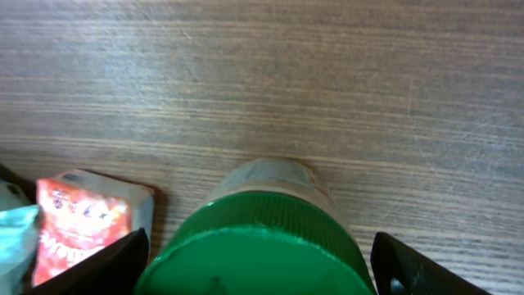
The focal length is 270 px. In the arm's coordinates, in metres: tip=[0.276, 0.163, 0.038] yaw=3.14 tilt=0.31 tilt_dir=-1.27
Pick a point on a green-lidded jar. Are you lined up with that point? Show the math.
Green-lidded jar: pixel (264, 242)
Where the gripper would land: (258, 244)
Offset right in the image: about 0.004 m
Offset up in the image: about 0.016 m
Image right, in the arm's axes = (cos(yaw), sin(yaw)) = (cos(3.14), sin(3.14)) = (-1.000, 0.002)
Image up, in the arm's axes = (-sin(yaw), cos(yaw)) = (-0.002, -1.000)
Move = offset right * image right + offset up * image up = 0.004 * (-1.000, 0.002) + 0.016 * (-0.002, -1.000) = (-0.004, -0.016) m
Goal = tip + move = (0.276, 0.163) + (-0.004, -0.016) = (0.272, 0.147) m
Length of the move = sqrt((-0.004)^2 + (-0.016)^2) = 0.016 m
Lined up (within 0.02 m)? 0.016 < 0.02, so yes
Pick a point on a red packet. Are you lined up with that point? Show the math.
Red packet: pixel (97, 207)
Where the gripper would land: (258, 244)
Offset right in the image: about -0.081 m
Offset up in the image: about 0.001 m
Image right, in the arm's axes = (cos(yaw), sin(yaw)) = (cos(3.14), sin(3.14)) = (-1.000, 0.002)
Image up, in the arm's axes = (-sin(yaw), cos(yaw)) = (-0.002, -1.000)
Move = offset right * image right + offset up * image up = -0.081 * (-1.000, 0.002) + 0.001 * (-0.002, -1.000) = (0.081, -0.001) m
Goal = tip + move = (0.276, 0.163) + (0.081, -0.001) = (0.357, 0.162) m
Length of the move = sqrt(0.081^2 + (-0.001)^2) = 0.081 m
Lined up (within 0.02 m)? 0.081 >= 0.02, so no
